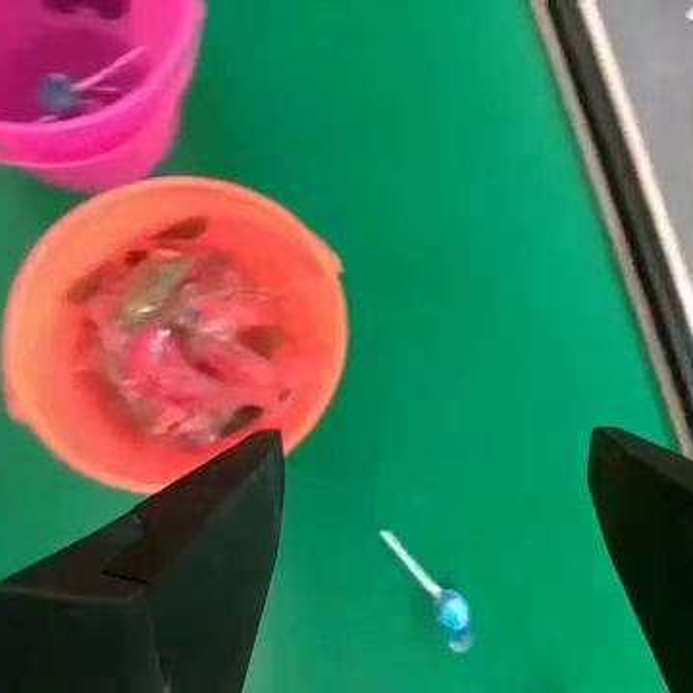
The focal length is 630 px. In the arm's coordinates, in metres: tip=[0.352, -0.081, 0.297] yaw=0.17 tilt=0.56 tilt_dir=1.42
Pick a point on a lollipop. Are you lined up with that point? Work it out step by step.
Lollipop: at (445, 615)
Where the gripper would land: (311, 455)
Gap right in the picture ≈ 0.088 m
Gap up in the picture ≈ -0.101 m
Picture right, in the arm's axes = (cos(yaw), sin(yaw)) = (cos(0.17), sin(0.17)) = (0.986, 0.169)
Picture up, in the arm's axes = (-sin(yaw), cos(yaw)) = (-0.169, 0.986)
Move = gap right · picture right + gap up · picture up = 0.088 · (0.986, 0.169) + (-0.101) · (-0.169, 0.986) = (0.104, -0.085) m
New position = tip + move = (0.352, -0.081) + (0.104, -0.085) = (0.456, -0.166) m
Length of the move = √(0.104² + (-0.085)²) = 0.134 m
Lined up (within 0.02 m)? 0.134 ≥ 0.02, so no
